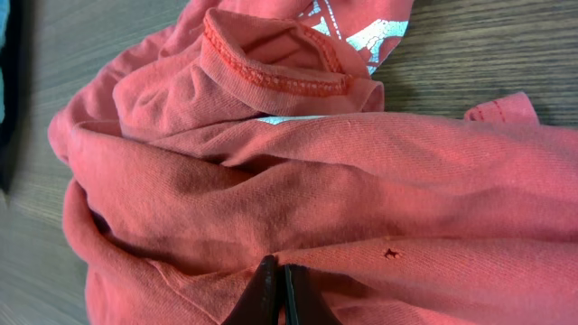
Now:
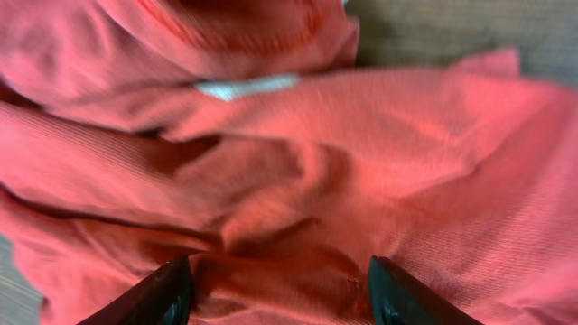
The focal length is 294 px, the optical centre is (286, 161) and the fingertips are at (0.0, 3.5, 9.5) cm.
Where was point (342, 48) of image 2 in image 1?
[372, 104]
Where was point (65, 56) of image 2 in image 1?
[168, 104]
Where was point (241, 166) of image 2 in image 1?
[281, 186]
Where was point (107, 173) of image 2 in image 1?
[176, 187]
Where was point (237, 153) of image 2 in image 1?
[281, 174]
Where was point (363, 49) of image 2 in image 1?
[389, 107]
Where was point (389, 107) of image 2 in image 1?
[411, 136]
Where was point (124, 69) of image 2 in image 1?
[205, 108]
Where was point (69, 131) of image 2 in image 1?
[157, 153]
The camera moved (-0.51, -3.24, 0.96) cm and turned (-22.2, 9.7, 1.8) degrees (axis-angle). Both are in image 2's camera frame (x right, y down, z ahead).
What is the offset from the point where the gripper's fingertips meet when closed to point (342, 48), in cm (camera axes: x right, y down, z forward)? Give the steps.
In image 1: (372, 104)
Lens distortion: small
Without the rotation = (372, 104) rotated by (22.2, -9.7, -1.8) degrees = (325, -29)
Disparity in y = -29 - 48 = -77 px
Pixels from centre = -29 - 161 = -190 px
Depth = (focal length * move down - pixels from centre * move ahead) / disparity = (294 * (-3.24) - (-190) * 0.96) / (-77) = (-952.56 - (-182.4)) / (-77) = -770.16 / (-77) = 10.0 cm
Right of the camera = (x - centre x) * depth / focal length = (342 - 286) * 10.0 / 294 = 1.9 cm
Down from the camera = (y - centre y) * depth / focal length = (48 - 161) * 10.0 / 294 = -3.8 cm
From the fingertips = (right, down, depth) - fingertips = (1.9, -3.8, 10.0) - (0.0, 3.5, 9.5) = (1.9, -7.3, 0.5) cm
Between the fingers? no
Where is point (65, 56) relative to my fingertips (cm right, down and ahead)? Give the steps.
In image 1: (168, 104)
Lens distortion: small
Without the rotation = (168, 104) rotated by (22.2, -9.7, -1.8) degrees = (72, -39)
Disparity in y = -39 - 56 = -95 px
Pixels from centre = -39 - 161 = -200 px
Depth = (focal length * move down - pixels from centre * move ahead) / disparity = (294 * (-3.24) - (-200) * 0.96) / (-95) = (-952.56 - (-192)) / (-95) = -760.56 / (-95) = 8.0 cm
Right of the camera = (x - centre x) * depth / focal length = (65 - 286) * 8.0 / 294 = -6.0 cm
Down from the camera = (y - centre y) * depth / focal length = (56 - 161) * 8.0 / 294 = -2.9 cm
From the fingertips = (right, down, depth) - fingertips = (-6.0, -2.9, 8.0) - (0.0, 3.5, 9.5) = (-6.0, -6.4, -1.5) cm
Between the fingers? no
